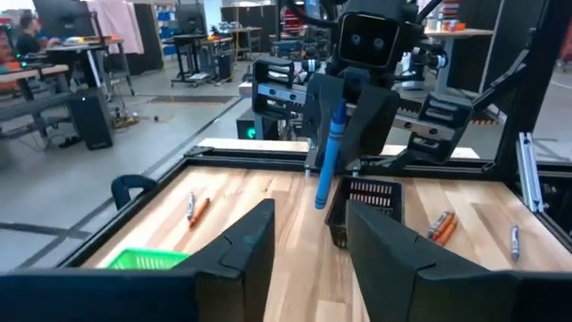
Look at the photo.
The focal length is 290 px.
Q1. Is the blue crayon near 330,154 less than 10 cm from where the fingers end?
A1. Yes.

